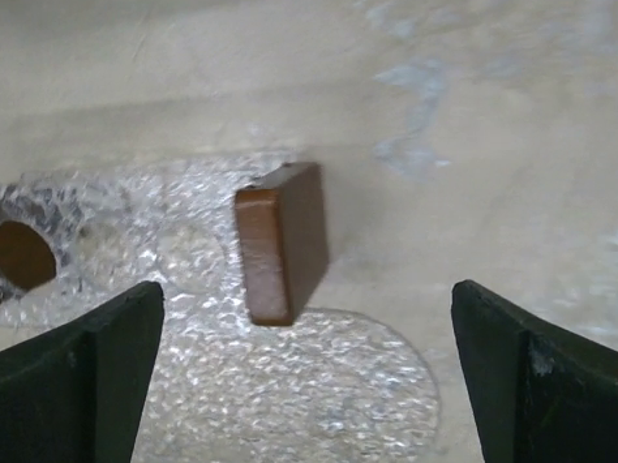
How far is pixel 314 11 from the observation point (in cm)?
25.1

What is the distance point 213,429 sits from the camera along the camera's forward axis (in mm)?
338

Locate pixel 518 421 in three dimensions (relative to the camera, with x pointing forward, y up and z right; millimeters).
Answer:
(102, -39, 42)

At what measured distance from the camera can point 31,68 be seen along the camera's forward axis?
0.298 metres

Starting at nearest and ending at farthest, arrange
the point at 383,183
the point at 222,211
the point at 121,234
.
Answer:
1. the point at 383,183
2. the point at 222,211
3. the point at 121,234

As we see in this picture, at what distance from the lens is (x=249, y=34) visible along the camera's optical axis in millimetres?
262

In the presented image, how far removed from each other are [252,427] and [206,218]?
140 millimetres

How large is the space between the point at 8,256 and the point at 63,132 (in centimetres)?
8.1

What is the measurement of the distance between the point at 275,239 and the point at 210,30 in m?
0.130

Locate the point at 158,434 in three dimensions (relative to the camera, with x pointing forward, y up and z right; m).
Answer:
(0.351, -0.141, -0.104)

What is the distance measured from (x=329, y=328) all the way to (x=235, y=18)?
17.5cm

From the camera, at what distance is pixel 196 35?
26.9 centimetres

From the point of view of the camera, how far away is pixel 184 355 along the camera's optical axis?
1.072ft

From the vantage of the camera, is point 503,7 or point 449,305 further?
point 449,305

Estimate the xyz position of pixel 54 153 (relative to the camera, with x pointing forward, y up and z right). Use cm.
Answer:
(31.0, 4.7, -15.5)

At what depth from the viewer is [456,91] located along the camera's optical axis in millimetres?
245

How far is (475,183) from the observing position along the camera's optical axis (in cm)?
25.4

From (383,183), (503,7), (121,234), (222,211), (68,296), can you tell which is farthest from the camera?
(68,296)

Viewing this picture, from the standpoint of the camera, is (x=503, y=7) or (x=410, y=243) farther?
(x=410, y=243)

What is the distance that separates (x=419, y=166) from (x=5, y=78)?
0.813 feet

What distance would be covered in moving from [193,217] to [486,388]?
0.700 feet

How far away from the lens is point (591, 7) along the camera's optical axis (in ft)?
0.728

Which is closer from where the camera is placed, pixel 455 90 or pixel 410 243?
pixel 455 90
